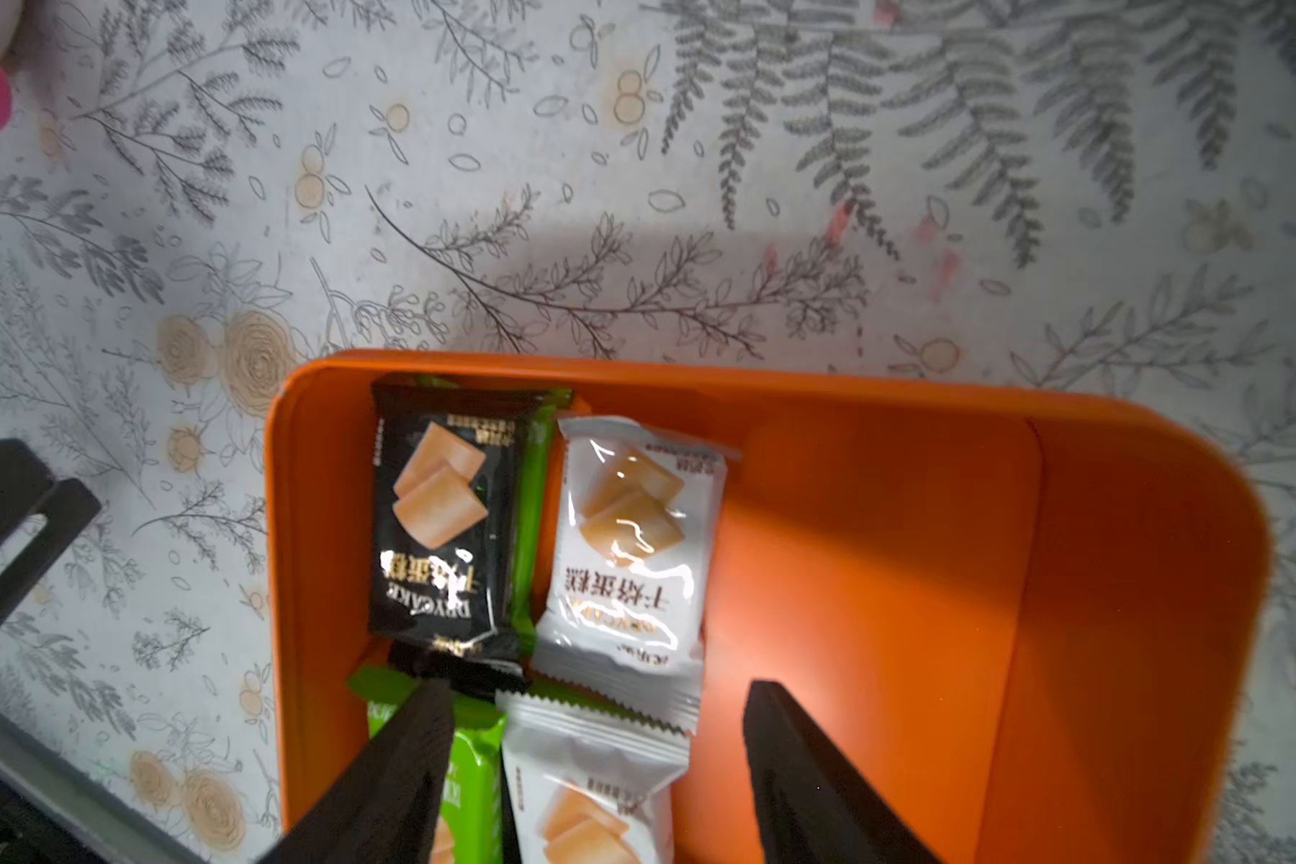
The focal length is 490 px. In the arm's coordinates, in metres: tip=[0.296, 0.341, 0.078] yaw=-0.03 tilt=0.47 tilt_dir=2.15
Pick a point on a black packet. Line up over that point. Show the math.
Black packet: pixel (441, 517)
Going straight down, the gripper lands at: (643, 613)
Gap right in the picture: about -0.055 m
Gap up in the picture: about 0.024 m
Picture right, in the arm's axes = (cos(yaw), sin(yaw)) = (cos(-0.03), sin(-0.03)) = (1.000, -0.030)
Picture up, in the arm's axes = (-sin(yaw), cos(yaw)) = (0.030, 1.000)
Move = gap right * picture right + gap up * picture up = -0.055 * (1.000, -0.030) + 0.024 * (0.030, 1.000) = (-0.054, 0.026) m
Goal = tip + move = (0.296, 0.341) + (-0.054, 0.026) = (0.242, 0.367) m
Distance to move = sqrt((-0.054)^2 + 0.026^2) = 0.060 m
Already lined up (within 0.02 m)? 0.060 >= 0.02, so no
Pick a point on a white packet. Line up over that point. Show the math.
White packet: pixel (633, 538)
Going straight down, the gripper lands at: (643, 613)
Gap right in the picture: about -0.003 m
Gap up in the picture: about 0.020 m
Picture right, in the arm's axes = (cos(yaw), sin(yaw)) = (cos(-0.03), sin(-0.03)) = (1.000, -0.030)
Picture up, in the arm's axes = (-sin(yaw), cos(yaw)) = (0.030, 1.000)
Move = gap right * picture right + gap up * picture up = -0.003 * (1.000, -0.030) + 0.020 * (0.030, 1.000) = (-0.002, 0.020) m
Goal = tip + move = (0.296, 0.341) + (-0.002, 0.020) = (0.294, 0.361) m
Distance to move = sqrt((-0.002)^2 + 0.020^2) = 0.02010 m
Already lined up (within 0.02 m)? 0.02010 >= 0.02, so no
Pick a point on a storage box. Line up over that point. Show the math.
Storage box: pixel (1149, 597)
Going straight down, the gripper lands at: (643, 613)
Gap right in the picture: about 0.094 m
Gap up in the picture: about 0.025 m
Picture right, in the arm's axes = (cos(yaw), sin(yaw)) = (cos(-0.03), sin(-0.03)) = (1.000, -0.030)
Picture up, in the arm's axes = (-sin(yaw), cos(yaw)) = (0.030, 1.000)
Move = gap right * picture right + gap up * picture up = 0.094 * (1.000, -0.030) + 0.025 * (0.030, 1.000) = (0.095, 0.022) m
Goal = tip + move = (0.296, 0.341) + (0.095, 0.022) = (0.391, 0.363) m
Distance to move = sqrt(0.095^2 + 0.022^2) = 0.098 m
Already lined up (within 0.02 m)? 0.098 >= 0.02, so no
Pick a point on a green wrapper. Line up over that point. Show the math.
Green wrapper: pixel (532, 510)
Going straight down, the gripper lands at: (643, 613)
Gap right in the picture: about -0.035 m
Gap up in the picture: about 0.024 m
Picture right, in the arm's axes = (cos(yaw), sin(yaw)) = (cos(-0.03), sin(-0.03)) = (1.000, -0.030)
Picture up, in the arm's axes = (-sin(yaw), cos(yaw)) = (0.030, 1.000)
Move = gap right * picture right + gap up * picture up = -0.035 * (1.000, -0.030) + 0.024 * (0.030, 1.000) = (-0.034, 0.025) m
Goal = tip + move = (0.296, 0.341) + (-0.034, 0.025) = (0.262, 0.366) m
Distance to move = sqrt((-0.034)^2 + 0.025^2) = 0.042 m
Already lined up (within 0.02 m)? 0.042 >= 0.02, so no
